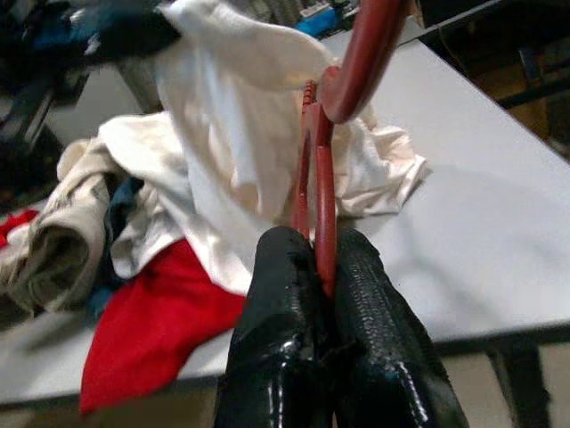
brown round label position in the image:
Not in view.
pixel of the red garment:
x=152, y=331
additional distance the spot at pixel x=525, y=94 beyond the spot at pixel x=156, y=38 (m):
0.70
